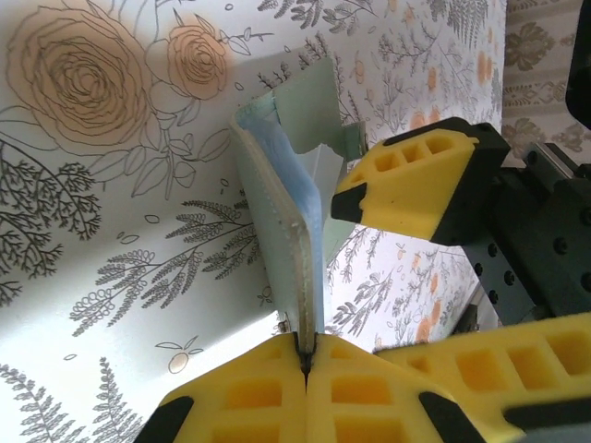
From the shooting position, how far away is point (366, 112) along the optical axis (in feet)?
0.764

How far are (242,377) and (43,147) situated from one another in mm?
84

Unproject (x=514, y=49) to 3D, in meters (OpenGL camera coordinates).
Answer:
(0.343, 0.274, -0.565)

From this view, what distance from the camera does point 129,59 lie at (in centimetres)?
11.4

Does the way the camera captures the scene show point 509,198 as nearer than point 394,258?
Yes

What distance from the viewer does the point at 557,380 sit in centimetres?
8.7

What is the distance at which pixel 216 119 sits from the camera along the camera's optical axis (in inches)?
5.61

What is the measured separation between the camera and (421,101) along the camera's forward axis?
0.996 feet

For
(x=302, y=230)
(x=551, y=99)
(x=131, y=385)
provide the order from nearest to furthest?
(x=302, y=230) → (x=131, y=385) → (x=551, y=99)

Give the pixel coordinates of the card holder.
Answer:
(282,221)

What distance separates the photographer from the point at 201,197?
141 millimetres

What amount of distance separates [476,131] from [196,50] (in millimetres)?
121

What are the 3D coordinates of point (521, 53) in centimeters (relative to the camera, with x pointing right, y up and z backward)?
(35.1, 26.7, -56.2)

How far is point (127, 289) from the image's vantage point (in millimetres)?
121

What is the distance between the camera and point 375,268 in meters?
0.267

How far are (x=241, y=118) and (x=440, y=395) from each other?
12.0 centimetres

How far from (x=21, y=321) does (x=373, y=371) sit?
0.096 m

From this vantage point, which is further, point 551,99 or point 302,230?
point 551,99
